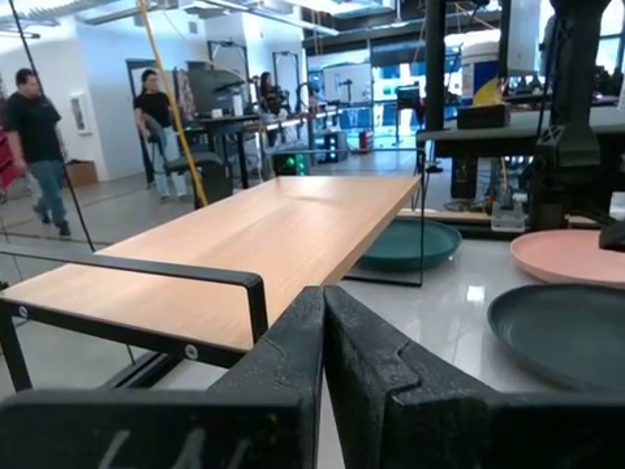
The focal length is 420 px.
the surface at (x=393, y=186) compared to the surface at (x=182, y=31), nearer:
The surface at (x=393, y=186)
the surface at (x=469, y=41) compared to the surface at (x=581, y=353), nearer:
The surface at (x=581, y=353)
the surface at (x=215, y=97) compared to the surface at (x=120, y=124), nearer:
The surface at (x=215, y=97)
